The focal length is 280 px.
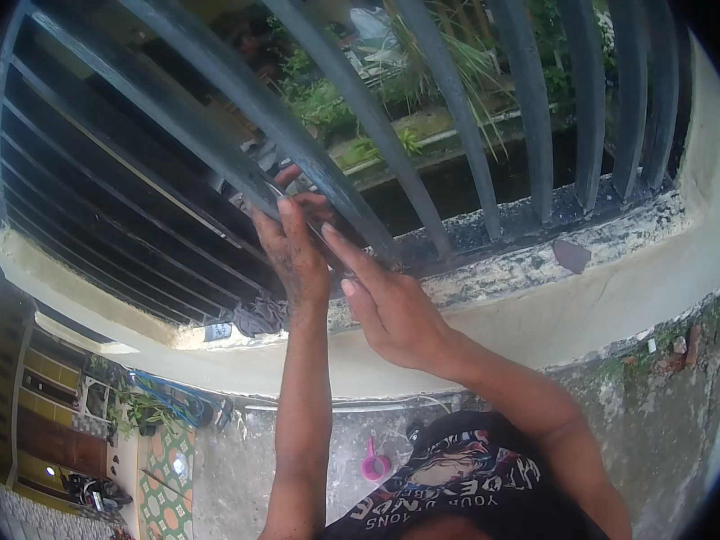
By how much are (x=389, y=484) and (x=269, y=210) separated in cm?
39.8

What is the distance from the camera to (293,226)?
0.223m

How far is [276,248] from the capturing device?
0.831 feet

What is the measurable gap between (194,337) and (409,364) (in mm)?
542

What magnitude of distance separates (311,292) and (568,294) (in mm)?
318

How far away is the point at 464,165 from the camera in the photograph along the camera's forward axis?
1351mm

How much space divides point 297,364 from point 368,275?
14.4 centimetres

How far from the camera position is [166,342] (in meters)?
0.560

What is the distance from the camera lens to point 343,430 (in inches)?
60.58

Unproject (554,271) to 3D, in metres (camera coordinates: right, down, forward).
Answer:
(0.231, 0.000, 0.271)

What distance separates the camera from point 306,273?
0.806 ft

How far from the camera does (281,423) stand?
316 mm

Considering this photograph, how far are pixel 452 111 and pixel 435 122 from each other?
10.9 centimetres

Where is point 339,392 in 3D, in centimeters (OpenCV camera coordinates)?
(-9.3, 59.9, 126.2)

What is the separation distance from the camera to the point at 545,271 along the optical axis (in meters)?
0.278

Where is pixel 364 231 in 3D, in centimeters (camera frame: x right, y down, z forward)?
(0.5, -3.9, 28.4)

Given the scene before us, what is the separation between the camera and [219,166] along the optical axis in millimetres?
202
